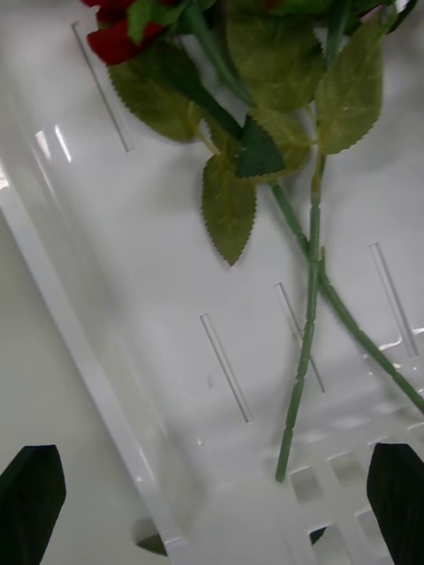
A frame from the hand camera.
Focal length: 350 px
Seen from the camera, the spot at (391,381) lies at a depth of 8 inches.
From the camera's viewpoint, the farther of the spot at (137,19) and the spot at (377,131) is the spot at (377,131).
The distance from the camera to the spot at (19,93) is 8 inches.
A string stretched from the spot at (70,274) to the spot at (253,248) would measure 4 inches.
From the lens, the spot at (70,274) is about 7 inches away.
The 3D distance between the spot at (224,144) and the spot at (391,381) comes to 7 inches.
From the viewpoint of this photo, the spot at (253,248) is 8 inches away.
